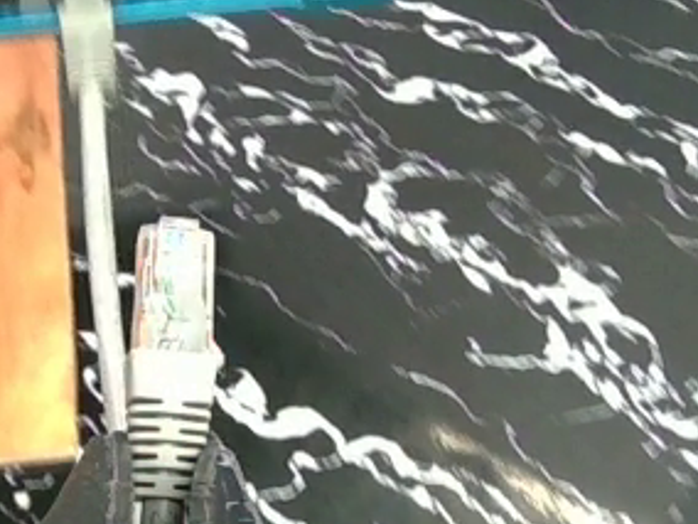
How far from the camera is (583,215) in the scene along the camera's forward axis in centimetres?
56.2

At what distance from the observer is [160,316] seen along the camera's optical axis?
144mm

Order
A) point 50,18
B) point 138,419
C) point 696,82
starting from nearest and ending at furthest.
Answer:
point 138,419 < point 50,18 < point 696,82

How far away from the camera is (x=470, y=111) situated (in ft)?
1.930

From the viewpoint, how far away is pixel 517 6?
24.98 inches

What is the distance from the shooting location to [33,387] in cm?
45.6

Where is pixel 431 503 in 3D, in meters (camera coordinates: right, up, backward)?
(0.039, -0.116, -0.467)

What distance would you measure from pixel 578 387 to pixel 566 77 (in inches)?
7.88

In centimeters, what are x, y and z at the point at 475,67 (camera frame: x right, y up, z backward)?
(7.2, 11.4, -60.6)

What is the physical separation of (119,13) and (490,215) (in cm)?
33.5

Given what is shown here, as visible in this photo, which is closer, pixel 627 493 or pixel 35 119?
pixel 627 493

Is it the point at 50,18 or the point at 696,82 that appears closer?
the point at 50,18

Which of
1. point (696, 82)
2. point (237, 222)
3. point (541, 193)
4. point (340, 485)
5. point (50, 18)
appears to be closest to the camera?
point (50, 18)

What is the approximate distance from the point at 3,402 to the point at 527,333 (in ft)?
0.890

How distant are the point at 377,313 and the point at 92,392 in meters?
0.154

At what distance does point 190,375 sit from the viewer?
14.1 cm

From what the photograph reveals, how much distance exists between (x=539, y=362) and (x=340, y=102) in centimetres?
19.1

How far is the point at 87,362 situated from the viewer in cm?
47.7

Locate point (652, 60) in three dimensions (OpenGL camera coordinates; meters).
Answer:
(0.177, 0.118, -0.624)

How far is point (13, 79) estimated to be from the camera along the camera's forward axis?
0.546m

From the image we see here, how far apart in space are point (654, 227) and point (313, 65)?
215mm

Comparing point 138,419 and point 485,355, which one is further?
point 485,355

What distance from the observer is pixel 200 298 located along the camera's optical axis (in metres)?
0.147
